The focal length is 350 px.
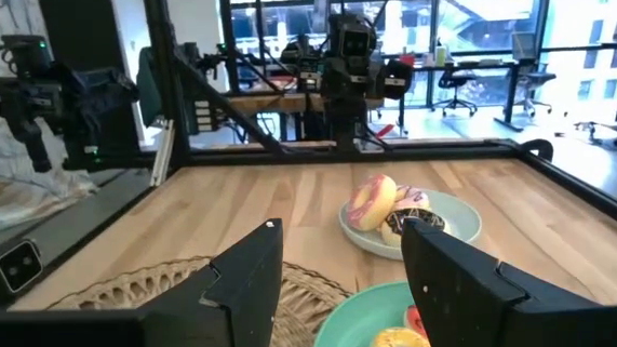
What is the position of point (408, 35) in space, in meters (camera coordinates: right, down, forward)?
(1.264, -1.736, 4.384)

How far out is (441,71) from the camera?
417.0 cm

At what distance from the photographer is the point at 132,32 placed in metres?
3.074

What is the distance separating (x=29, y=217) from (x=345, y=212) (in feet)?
9.000

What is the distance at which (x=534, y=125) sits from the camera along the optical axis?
3.899 meters

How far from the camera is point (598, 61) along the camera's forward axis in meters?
3.796

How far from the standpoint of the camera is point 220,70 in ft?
8.195

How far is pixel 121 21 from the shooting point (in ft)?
9.654

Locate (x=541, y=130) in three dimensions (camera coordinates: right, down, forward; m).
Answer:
(2.556, -0.473, 3.760)

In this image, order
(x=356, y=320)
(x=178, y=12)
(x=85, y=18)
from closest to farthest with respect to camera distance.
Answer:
(x=356, y=320) < (x=85, y=18) < (x=178, y=12)

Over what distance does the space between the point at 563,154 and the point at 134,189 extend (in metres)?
3.688

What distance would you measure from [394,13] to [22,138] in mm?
4445

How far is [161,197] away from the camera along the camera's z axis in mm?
630

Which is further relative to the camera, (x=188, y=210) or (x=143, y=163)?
(x=143, y=163)

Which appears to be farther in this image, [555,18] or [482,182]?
[555,18]

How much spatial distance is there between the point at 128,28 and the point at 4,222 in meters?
1.774

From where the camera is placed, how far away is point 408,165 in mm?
717

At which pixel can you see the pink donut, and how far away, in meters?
(372, 201), 0.451 meters
